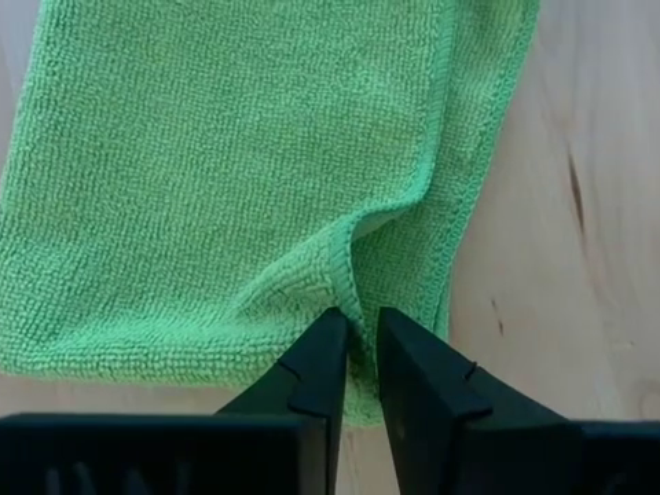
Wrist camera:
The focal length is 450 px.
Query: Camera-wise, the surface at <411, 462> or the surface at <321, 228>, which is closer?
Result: In the comparison between the surface at <411, 462> and the surface at <321, 228>, the closer to the camera is the surface at <411, 462>.
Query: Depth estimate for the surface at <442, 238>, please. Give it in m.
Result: The surface at <442, 238> appears at a camera distance of 0.138 m.
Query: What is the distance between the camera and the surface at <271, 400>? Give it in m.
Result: The distance between the lens and the surface at <271, 400> is 0.061 m.
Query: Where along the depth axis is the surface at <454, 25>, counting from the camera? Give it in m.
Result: Seen from the camera, the surface at <454, 25> lies at a depth of 0.145 m.
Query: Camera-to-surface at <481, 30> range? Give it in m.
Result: The camera sees the surface at <481, 30> at a depth of 0.150 m.
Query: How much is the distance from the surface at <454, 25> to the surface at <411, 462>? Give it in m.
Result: The straight-line distance between the surface at <454, 25> and the surface at <411, 462> is 0.132 m.
